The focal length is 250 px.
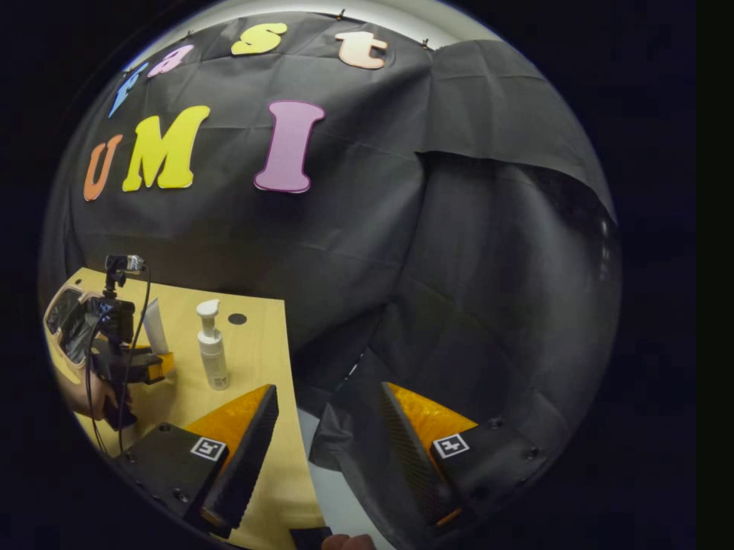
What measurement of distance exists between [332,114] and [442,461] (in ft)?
3.013

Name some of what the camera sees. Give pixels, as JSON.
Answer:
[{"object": "pump bottle", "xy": [212, 347]}, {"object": "table", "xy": [255, 344]}, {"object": "tube", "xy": [153, 328]}]

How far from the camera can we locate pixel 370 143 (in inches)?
29.76

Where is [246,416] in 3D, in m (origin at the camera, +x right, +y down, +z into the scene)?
(-0.054, 0.075, 0.089)

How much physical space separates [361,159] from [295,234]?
1.200ft

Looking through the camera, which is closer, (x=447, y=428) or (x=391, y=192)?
(x=447, y=428)

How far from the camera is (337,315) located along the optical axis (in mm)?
964

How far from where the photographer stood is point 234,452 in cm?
6.0

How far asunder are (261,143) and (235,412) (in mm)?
808

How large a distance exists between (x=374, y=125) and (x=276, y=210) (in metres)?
0.482

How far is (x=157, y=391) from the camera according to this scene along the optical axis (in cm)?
31.0

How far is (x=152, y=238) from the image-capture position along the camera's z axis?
606mm

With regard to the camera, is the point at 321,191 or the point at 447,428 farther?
the point at 321,191

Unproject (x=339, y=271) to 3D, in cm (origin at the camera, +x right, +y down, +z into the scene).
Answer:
(-9.8, -1.6, 89.6)

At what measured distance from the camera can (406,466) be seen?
80mm

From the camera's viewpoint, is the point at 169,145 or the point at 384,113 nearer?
the point at 169,145

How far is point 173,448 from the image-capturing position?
4.6 cm

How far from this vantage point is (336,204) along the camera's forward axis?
31.57 inches
